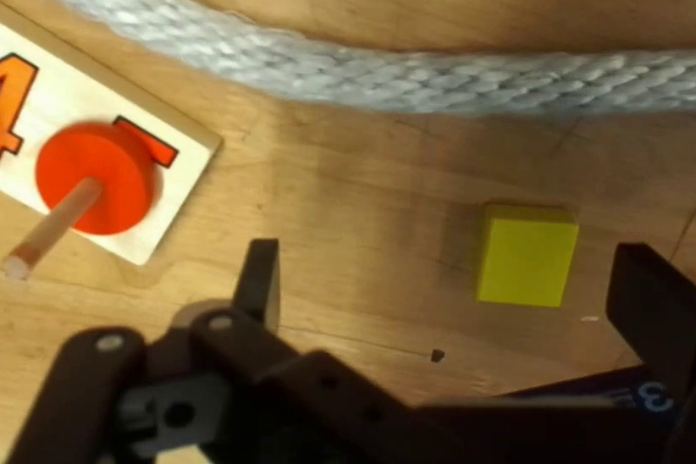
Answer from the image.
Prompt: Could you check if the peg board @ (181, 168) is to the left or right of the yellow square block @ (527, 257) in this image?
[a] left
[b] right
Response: a

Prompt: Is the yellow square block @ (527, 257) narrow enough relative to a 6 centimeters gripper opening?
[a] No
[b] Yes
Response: b

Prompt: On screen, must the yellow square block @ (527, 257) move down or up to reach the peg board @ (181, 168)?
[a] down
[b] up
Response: b

